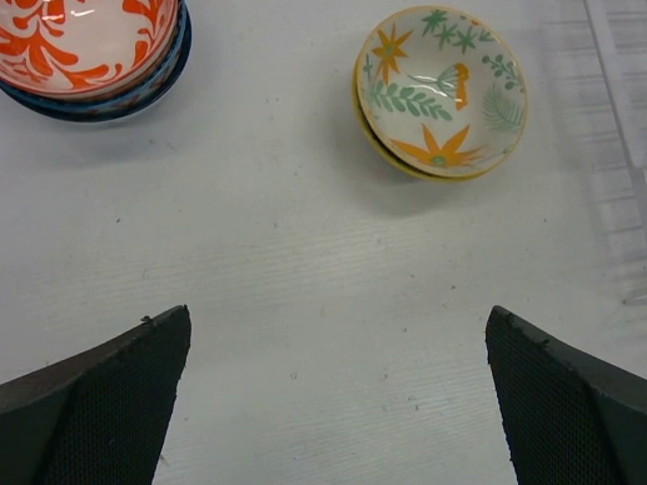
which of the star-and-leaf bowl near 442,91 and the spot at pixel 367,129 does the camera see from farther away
star-and-leaf bowl near 442,91
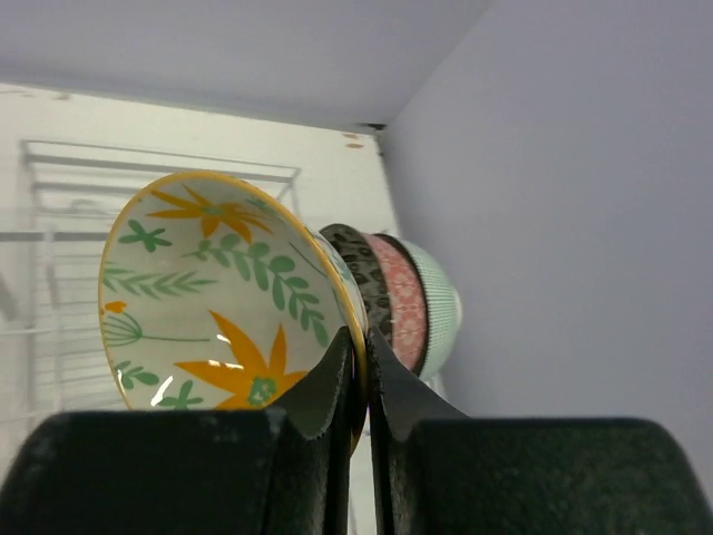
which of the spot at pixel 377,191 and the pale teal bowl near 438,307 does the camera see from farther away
spot at pixel 377,191
